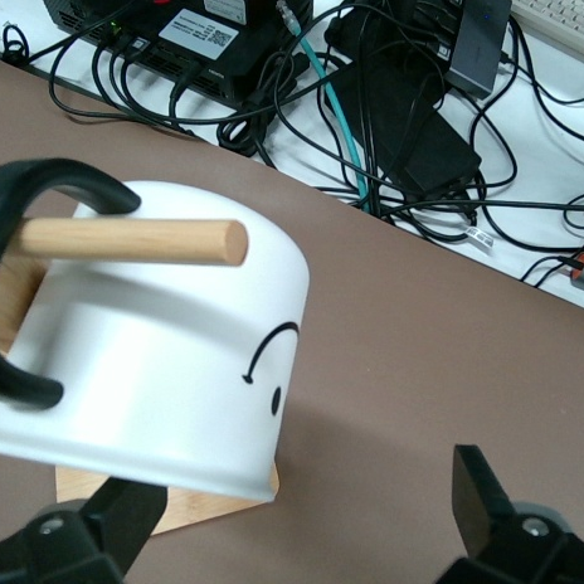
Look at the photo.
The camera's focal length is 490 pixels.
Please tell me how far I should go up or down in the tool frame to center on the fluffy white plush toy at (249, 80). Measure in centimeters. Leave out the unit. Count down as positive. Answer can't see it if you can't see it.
can't see it
Say how the jaws should travel, in their own frame, to arrive at the cup at (147, 346). Measure in centimeters. Leave out the unit. Positive means right and down and forward. Answer can't see it if you can't see it.
-4.0, -5.0, -3.3
